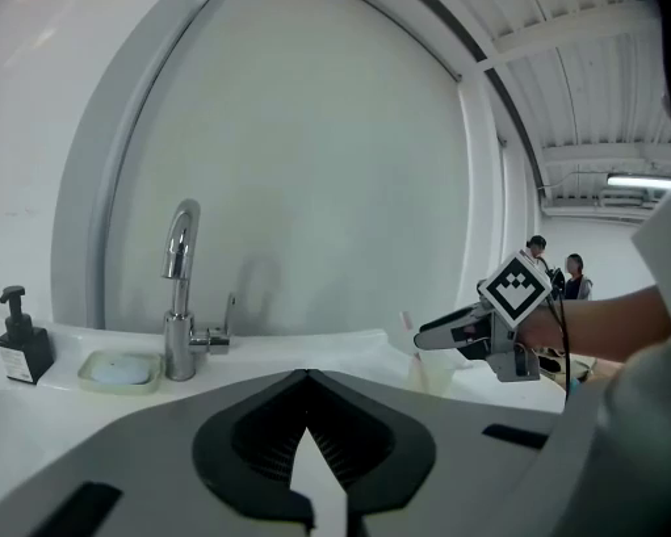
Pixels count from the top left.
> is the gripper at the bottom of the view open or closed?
it's partly open, with the tips close together but a gap between the jaws.
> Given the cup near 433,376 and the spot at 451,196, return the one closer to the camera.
the cup near 433,376
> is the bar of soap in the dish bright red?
no, the soap is a pale blue colour.
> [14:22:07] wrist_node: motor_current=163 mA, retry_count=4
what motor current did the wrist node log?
the wrist node logged a motor current of 163 mA.
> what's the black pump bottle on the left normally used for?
dispensing liquid soap
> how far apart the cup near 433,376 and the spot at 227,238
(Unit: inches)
20.7 inches
